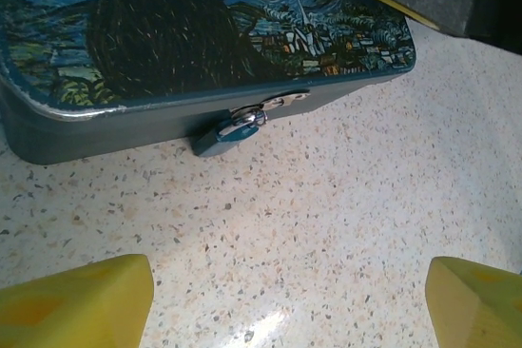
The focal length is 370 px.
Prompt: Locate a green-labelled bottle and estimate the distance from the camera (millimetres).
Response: I'd need a view that shows the green-labelled bottle, and this one doesn't.

